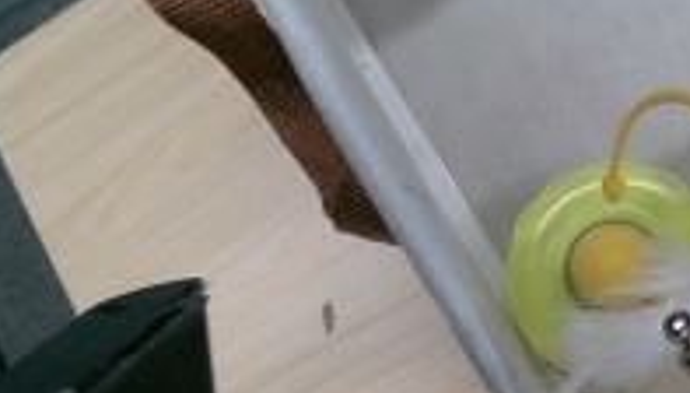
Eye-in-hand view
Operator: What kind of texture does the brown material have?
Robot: A woven, mesh-like texture
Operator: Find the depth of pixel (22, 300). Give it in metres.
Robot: Approx. 1.212 metres
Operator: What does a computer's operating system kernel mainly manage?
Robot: Hardware and system resources
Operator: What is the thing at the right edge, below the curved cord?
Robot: A round yellow-green object
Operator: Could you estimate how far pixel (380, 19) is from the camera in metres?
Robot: Approx. 0.387 metres
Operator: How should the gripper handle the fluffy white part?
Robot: Grip it lightly so the soft fluff isn't pulled out or crushed.
